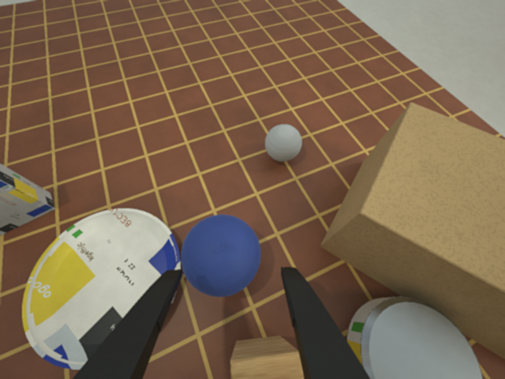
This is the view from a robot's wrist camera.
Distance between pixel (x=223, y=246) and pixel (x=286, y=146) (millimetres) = 134
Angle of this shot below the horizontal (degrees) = 62
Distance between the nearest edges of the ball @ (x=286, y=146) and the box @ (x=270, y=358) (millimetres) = 172
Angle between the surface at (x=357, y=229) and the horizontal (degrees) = 90
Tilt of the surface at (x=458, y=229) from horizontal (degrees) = 0
